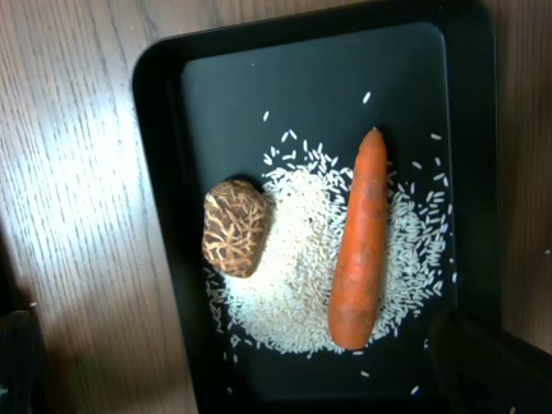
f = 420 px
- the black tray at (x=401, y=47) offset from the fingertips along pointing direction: 17.7cm
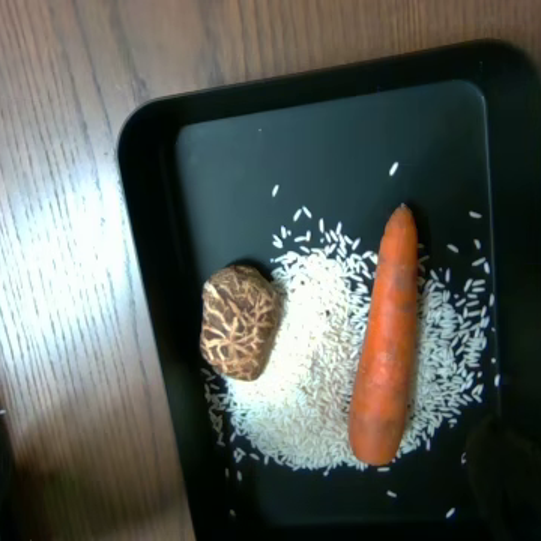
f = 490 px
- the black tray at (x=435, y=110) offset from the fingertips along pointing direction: 17.7cm
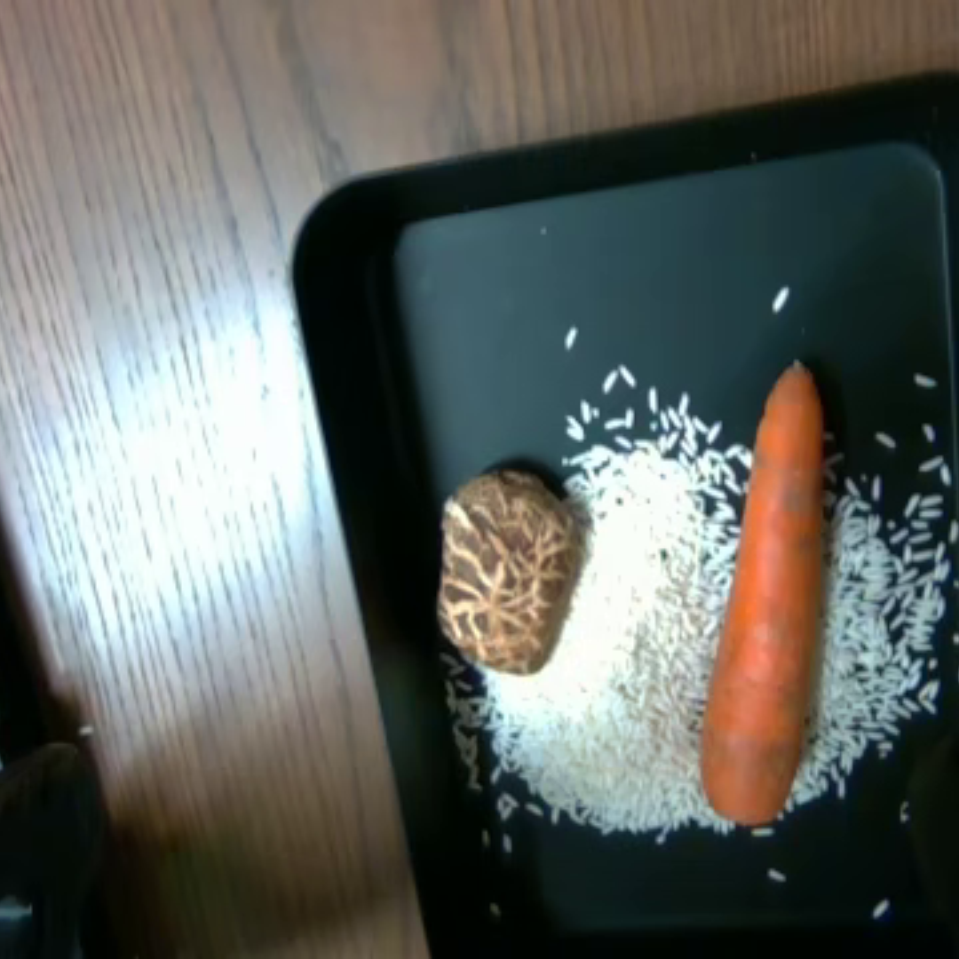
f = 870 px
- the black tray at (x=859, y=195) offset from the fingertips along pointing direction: 17.7cm
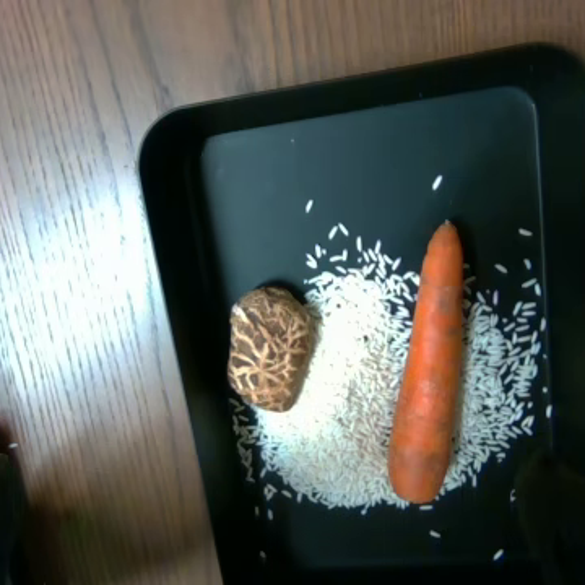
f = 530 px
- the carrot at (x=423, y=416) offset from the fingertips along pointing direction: 12.7cm
